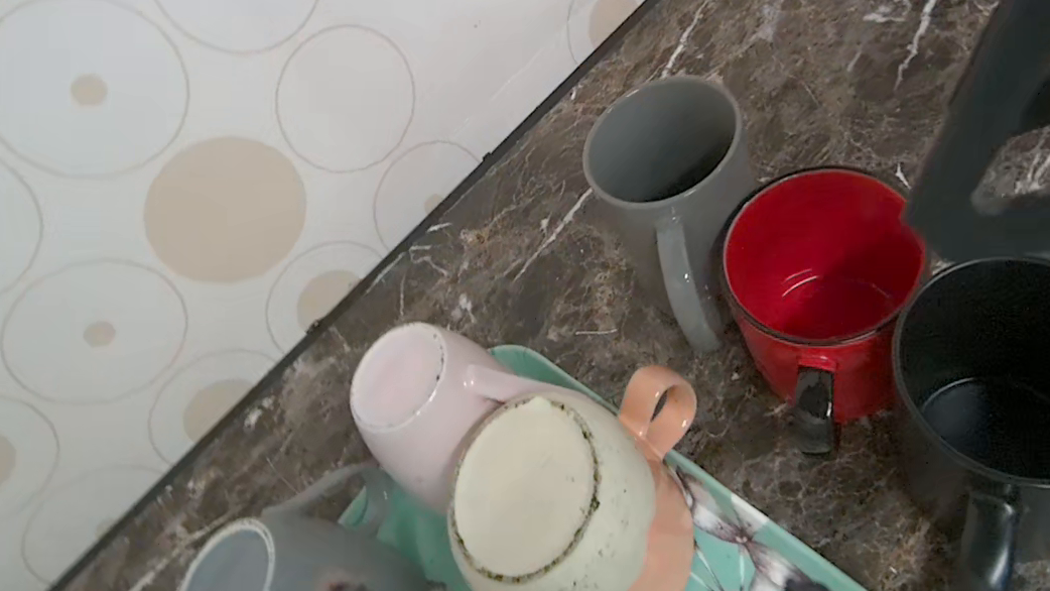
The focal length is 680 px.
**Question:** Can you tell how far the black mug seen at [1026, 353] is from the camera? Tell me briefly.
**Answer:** Maybe 289mm.

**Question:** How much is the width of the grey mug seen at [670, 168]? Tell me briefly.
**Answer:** 64mm

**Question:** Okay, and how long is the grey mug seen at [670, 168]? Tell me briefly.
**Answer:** around 136mm

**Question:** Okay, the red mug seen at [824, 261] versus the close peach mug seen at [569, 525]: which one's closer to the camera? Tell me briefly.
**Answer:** That would be the close peach mug.

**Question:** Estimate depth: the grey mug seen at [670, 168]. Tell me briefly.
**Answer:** 382mm from the camera.

